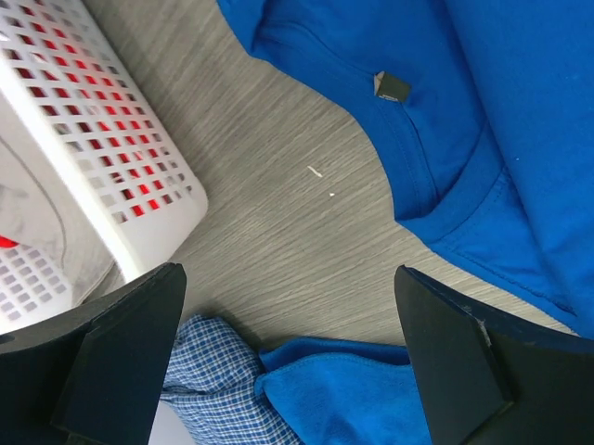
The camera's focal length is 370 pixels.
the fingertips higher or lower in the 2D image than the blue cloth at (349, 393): higher
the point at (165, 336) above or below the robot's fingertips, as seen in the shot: below
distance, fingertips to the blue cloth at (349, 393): 17 cm
